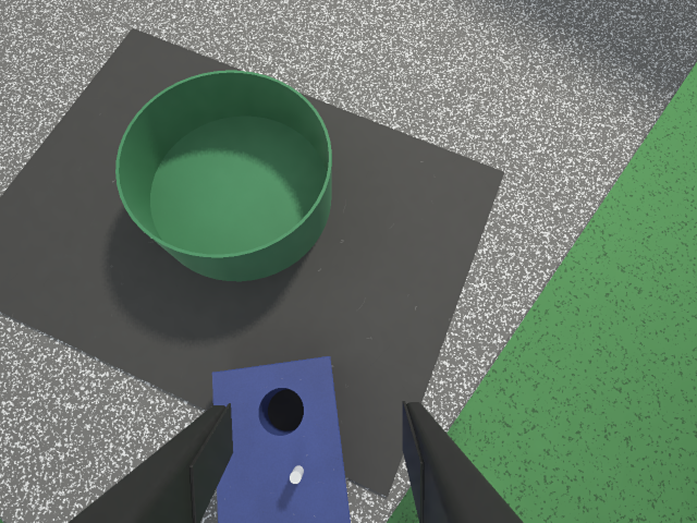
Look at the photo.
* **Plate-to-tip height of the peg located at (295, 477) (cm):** 1.7 cm
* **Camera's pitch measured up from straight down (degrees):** 18 deg
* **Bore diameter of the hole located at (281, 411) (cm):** 2.3 cm
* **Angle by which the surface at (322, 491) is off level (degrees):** 0 deg
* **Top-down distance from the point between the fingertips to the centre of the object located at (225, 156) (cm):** 15.1 cm
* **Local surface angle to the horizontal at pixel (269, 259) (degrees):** 89 deg
